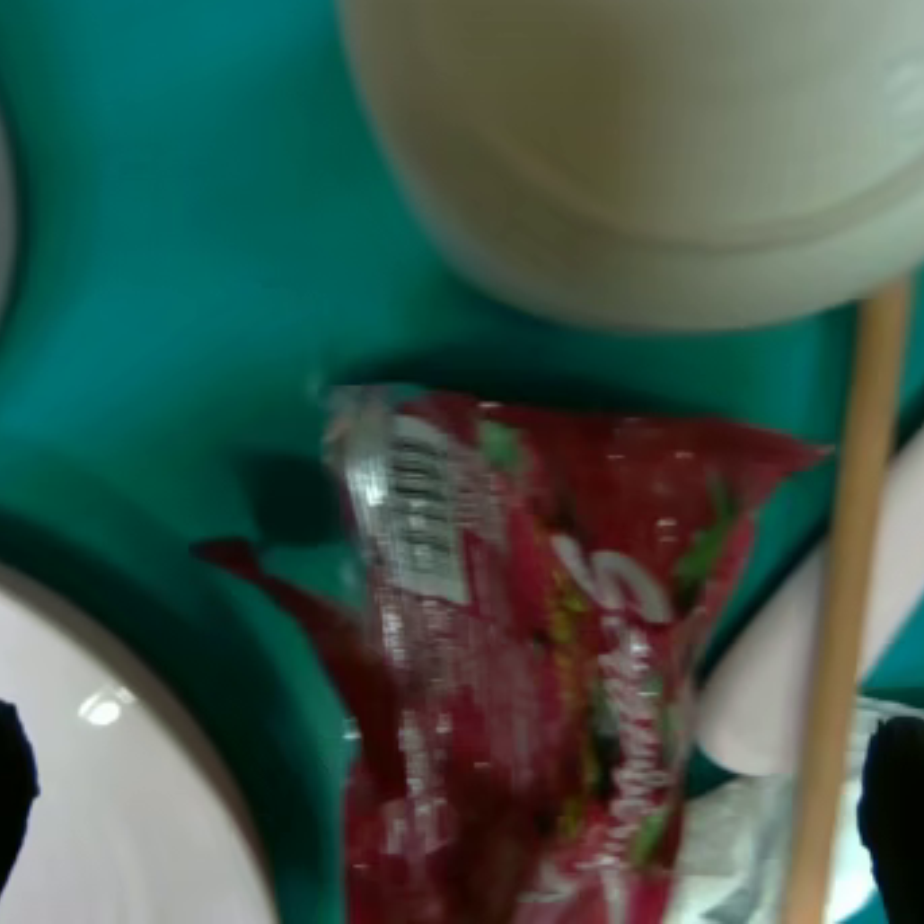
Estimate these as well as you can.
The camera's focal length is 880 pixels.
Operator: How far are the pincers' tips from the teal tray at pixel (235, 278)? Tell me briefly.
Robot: 9.2 cm from the fingertips.
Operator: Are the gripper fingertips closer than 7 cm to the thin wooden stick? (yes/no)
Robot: no
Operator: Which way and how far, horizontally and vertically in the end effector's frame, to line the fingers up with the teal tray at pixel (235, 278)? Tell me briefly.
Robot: The gripper should go 3.7 cm left and 3.1 cm up.
